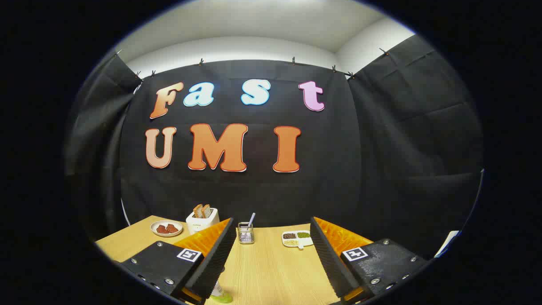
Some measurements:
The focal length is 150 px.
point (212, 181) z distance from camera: 750mm.
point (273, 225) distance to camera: 741mm.
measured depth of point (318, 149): 827mm.
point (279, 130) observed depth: 821mm.
